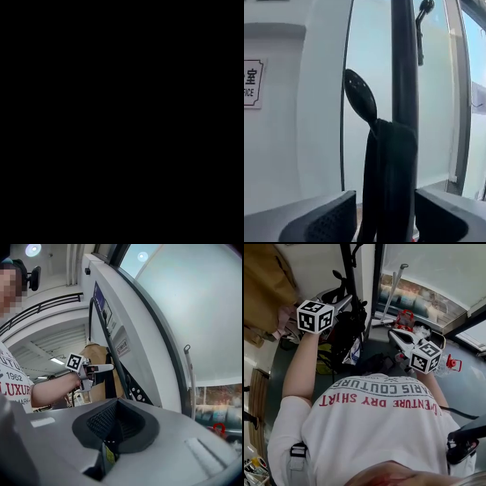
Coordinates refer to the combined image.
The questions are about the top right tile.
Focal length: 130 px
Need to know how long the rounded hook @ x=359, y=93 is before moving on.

49 mm

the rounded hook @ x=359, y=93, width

18 mm

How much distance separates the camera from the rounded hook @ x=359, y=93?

94 mm

